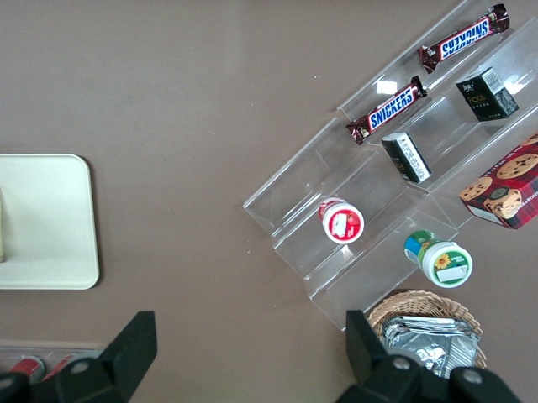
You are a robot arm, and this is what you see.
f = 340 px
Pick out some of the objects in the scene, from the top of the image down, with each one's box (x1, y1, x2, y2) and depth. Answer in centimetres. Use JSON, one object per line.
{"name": "white plastic tray", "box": [243, 0, 538, 329], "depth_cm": 53.5}
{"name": "chocolate bar", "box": [346, 76, 427, 144], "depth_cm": 51.7}
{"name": "white red bottle", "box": [319, 196, 364, 244], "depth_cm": 41.2}
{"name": "white green bottle", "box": [404, 230, 473, 288], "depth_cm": 37.7}
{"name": "wicker basket", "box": [368, 290, 486, 369], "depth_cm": 61.6}

